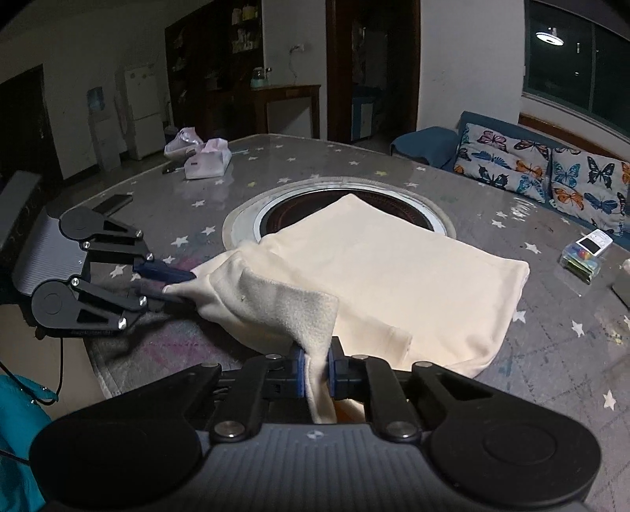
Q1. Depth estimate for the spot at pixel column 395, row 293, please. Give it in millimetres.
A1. It's roughly 270 mm from the lens.

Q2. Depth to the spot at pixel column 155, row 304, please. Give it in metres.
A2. About 0.220 m.

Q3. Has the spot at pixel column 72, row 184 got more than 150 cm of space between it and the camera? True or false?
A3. true

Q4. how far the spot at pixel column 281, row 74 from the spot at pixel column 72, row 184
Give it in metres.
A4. It comes to 3.271 m.

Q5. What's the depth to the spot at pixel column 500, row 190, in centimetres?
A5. Around 50.1 cm.

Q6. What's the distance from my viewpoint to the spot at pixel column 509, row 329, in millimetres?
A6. Depth: 227 mm.

